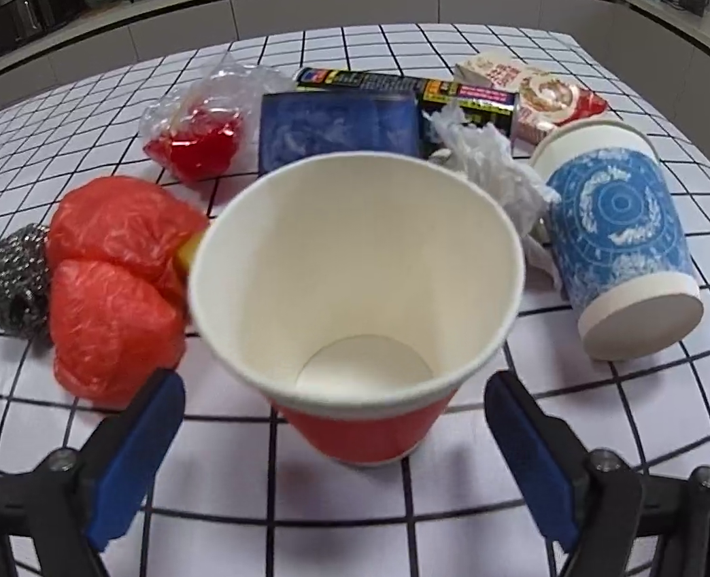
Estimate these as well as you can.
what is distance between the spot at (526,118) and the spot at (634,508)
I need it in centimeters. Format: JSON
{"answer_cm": 24.3}
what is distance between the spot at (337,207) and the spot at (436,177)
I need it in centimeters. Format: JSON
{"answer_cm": 3.0}
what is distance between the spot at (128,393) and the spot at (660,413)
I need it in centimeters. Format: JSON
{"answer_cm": 21.3}
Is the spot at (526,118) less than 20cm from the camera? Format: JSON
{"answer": false}
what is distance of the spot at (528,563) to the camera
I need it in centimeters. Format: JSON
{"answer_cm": 10.6}
